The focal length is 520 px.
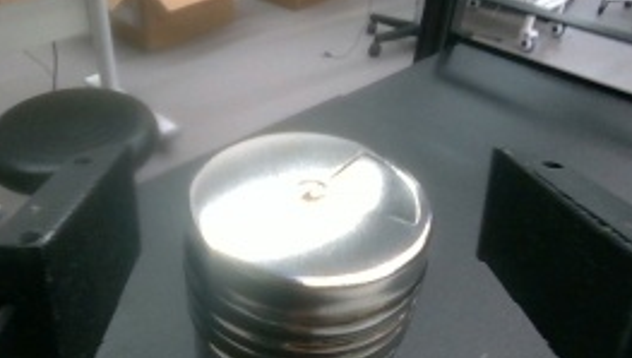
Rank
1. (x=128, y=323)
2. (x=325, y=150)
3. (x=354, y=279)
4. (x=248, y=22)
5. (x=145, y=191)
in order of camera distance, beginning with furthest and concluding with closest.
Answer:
(x=248, y=22) > (x=145, y=191) > (x=128, y=323) > (x=325, y=150) > (x=354, y=279)

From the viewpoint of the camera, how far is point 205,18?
2.27 meters

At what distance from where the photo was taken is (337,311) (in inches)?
2.94

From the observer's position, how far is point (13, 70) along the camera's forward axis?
1.94 meters

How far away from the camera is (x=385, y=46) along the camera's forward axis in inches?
95.53

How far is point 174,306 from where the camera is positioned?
16.2 cm

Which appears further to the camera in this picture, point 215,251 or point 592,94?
point 592,94

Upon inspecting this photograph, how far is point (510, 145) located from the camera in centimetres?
25.9

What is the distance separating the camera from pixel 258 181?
3.38 inches

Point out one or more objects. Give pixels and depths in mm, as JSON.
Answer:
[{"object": "steel canister", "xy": [306, 279], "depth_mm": 72}]

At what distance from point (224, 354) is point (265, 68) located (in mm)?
2120

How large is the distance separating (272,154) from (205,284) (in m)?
0.03

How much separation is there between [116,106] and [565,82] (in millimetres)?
837

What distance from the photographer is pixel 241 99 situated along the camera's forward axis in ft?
6.30

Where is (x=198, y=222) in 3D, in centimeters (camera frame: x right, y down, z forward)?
(-1.8, 0.6, 7.7)

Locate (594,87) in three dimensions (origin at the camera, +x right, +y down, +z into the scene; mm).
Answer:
(159, -53, 317)

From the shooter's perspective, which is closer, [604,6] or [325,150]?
[325,150]

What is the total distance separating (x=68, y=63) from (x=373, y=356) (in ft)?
7.42
